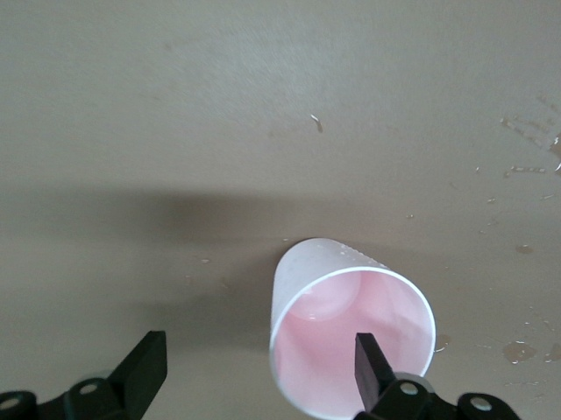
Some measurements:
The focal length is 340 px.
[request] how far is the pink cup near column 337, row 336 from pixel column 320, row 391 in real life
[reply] Around 48 mm.
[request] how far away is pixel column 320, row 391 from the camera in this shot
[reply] Around 167 mm.
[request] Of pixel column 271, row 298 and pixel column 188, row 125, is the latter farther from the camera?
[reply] No.
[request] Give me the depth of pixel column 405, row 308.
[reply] Around 172 mm.
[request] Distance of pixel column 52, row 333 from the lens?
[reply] Around 212 mm.
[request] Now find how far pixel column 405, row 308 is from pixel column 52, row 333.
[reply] Around 213 mm.
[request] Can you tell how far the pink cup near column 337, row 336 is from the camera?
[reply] Around 211 mm.
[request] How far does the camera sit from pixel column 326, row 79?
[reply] Around 203 mm.
